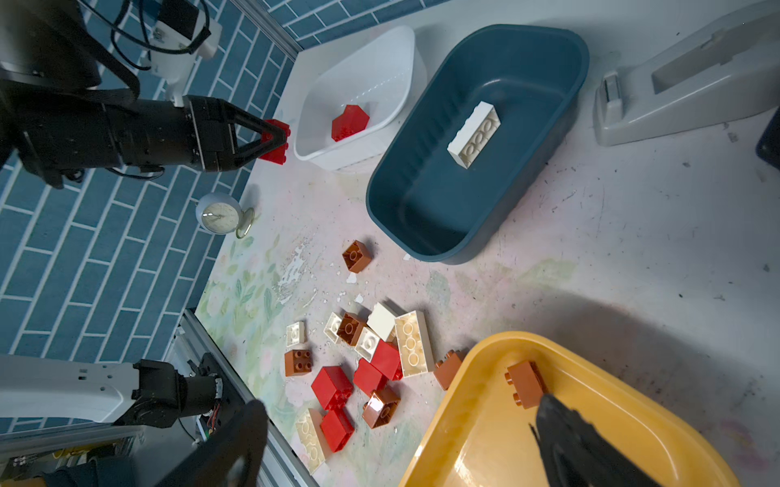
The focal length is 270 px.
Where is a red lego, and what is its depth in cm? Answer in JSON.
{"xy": [331, 386], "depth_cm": 34.7}
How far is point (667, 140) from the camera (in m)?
0.244
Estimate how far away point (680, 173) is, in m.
0.234
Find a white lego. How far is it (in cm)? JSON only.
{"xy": [480, 126], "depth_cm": 32.1}
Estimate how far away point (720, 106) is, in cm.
21.3
